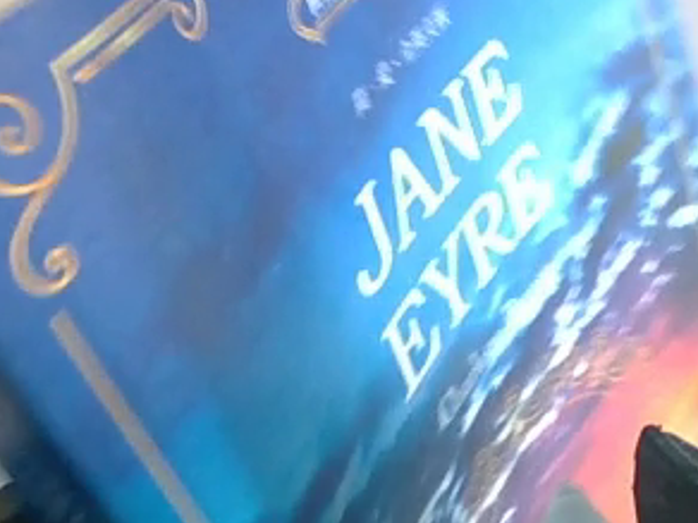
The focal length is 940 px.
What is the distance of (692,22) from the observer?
2.295 ft

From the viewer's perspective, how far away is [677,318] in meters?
0.204

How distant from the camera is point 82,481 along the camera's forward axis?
9.9cm

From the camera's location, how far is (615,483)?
0.197 metres

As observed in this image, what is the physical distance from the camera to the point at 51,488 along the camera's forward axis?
4.01 inches

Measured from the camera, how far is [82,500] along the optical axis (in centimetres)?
10.1

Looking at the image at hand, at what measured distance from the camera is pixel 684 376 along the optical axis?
0.211m
